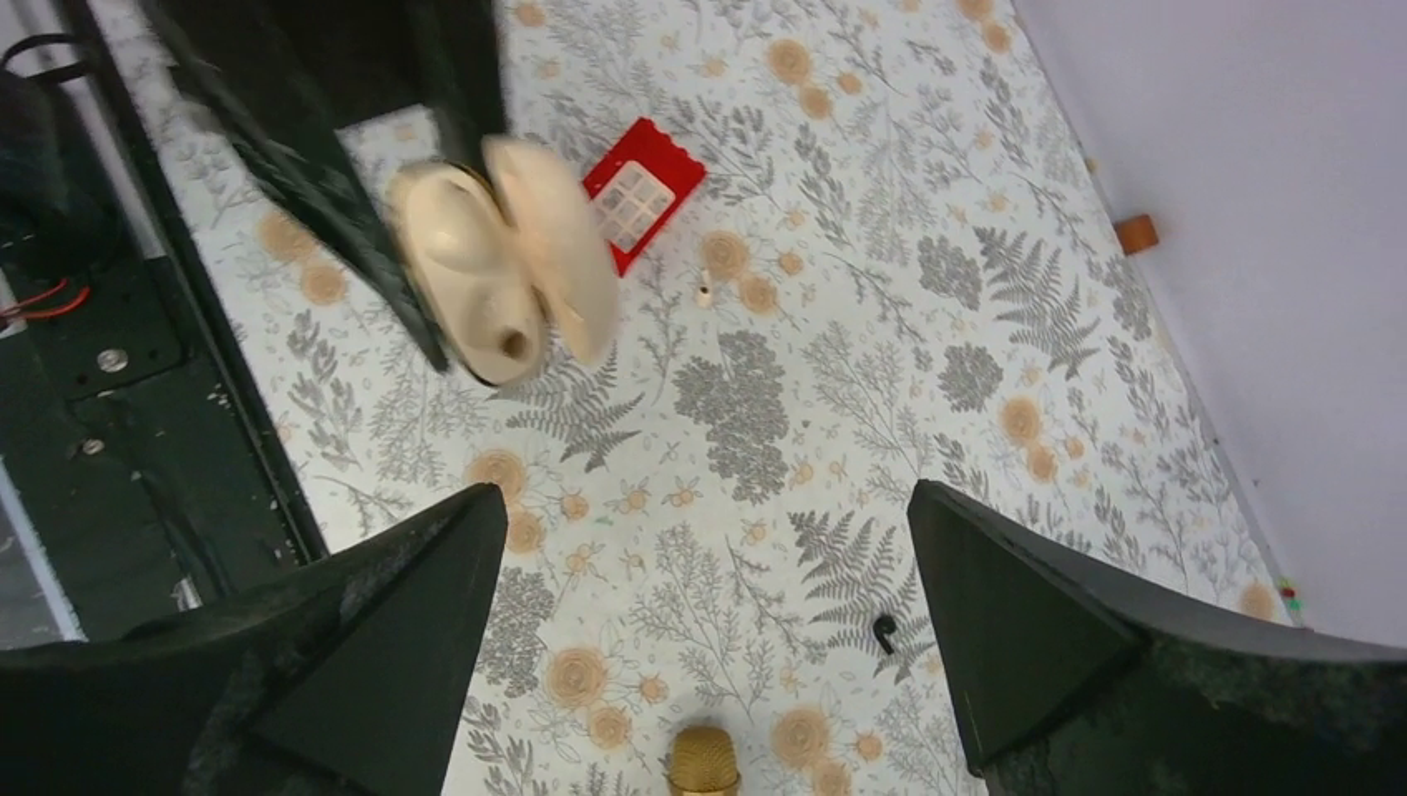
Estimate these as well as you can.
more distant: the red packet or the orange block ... The orange block.
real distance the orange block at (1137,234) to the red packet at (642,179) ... 45.1 cm.
